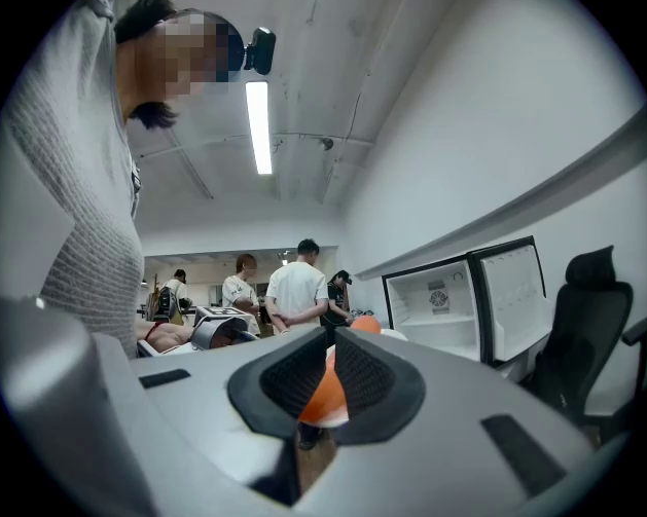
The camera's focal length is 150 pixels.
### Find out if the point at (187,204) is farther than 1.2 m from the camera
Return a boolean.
True

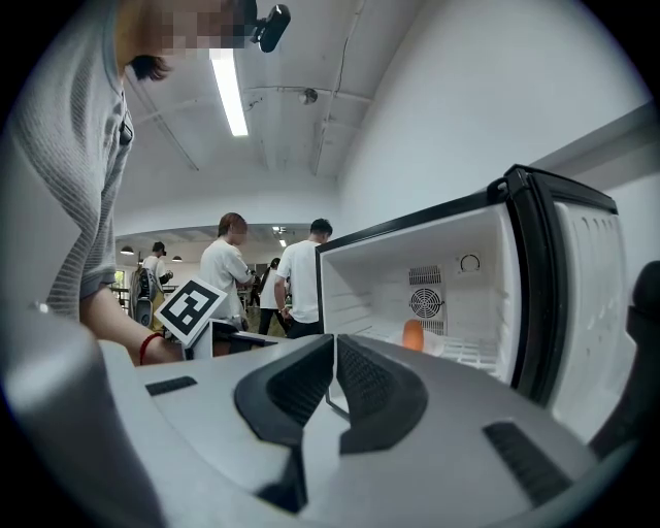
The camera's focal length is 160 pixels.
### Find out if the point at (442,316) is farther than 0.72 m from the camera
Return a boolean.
False

